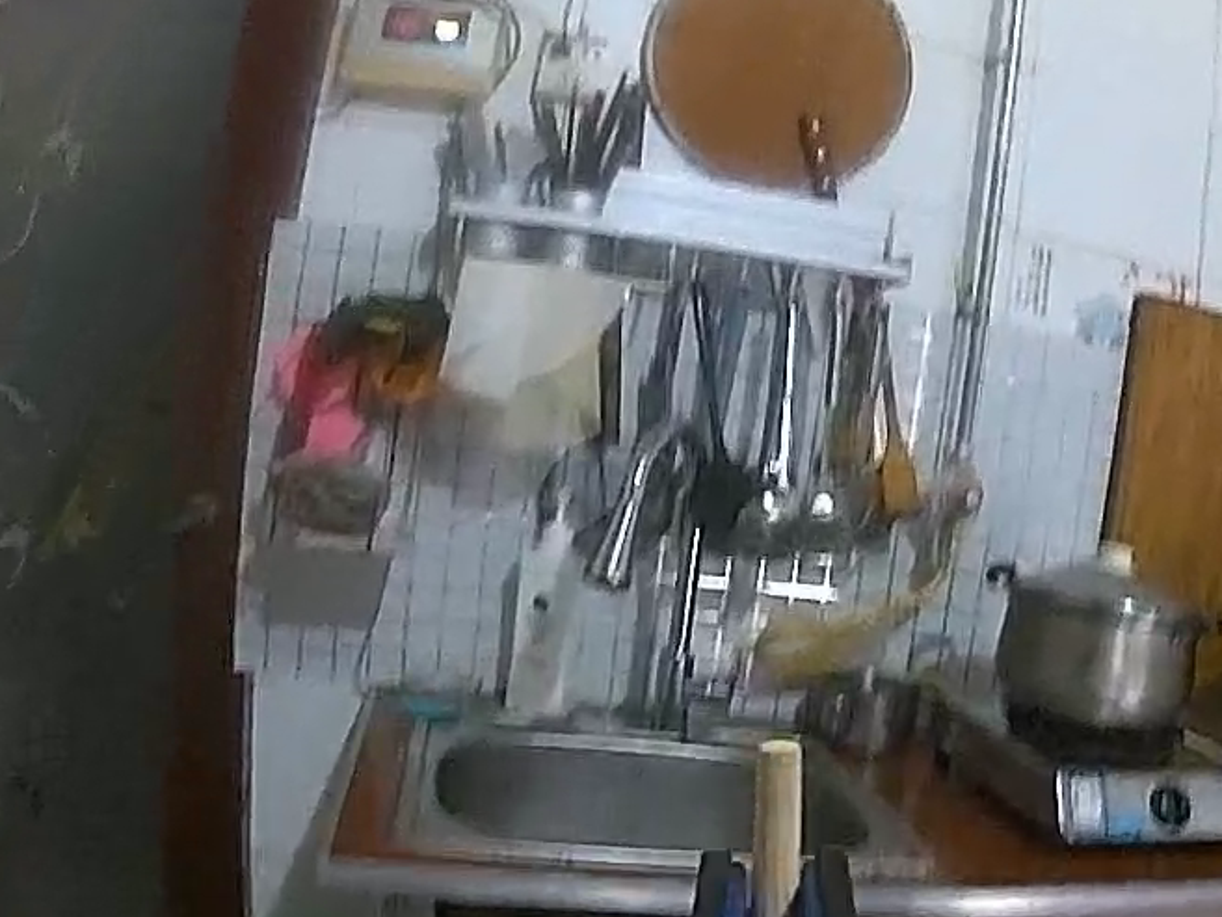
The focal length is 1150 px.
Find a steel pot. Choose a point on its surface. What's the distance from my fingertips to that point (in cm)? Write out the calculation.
Where the fingertips would meet: at (766, 904), depth ≈ 13.1 cm
Steel pot: at (1096, 650), depth ≈ 126.3 cm
Forward = object depth - fingertip depth = 126.3 - 13.1 = 113.2 cm
Right of the fingertips ≈ 37.0 cm
Down from the fingertips ≈ 1.6 cm
Straight-line distance = sqrt(forward^2 + right^2 + down^2) = sqrt(113.2^2 + 37.0^2 + 1.6^2) = 119.1 cm
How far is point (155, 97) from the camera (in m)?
1.259
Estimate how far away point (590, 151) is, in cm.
136.1
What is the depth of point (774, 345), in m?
1.443
